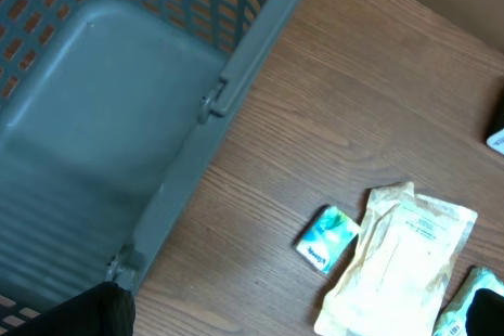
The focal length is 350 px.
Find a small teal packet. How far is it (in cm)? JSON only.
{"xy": [332, 232], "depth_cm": 44.0}
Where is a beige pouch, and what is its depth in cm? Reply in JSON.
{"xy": [383, 302], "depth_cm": 43.6}
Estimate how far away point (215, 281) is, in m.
0.442
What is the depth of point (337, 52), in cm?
50.6
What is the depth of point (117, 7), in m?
0.427
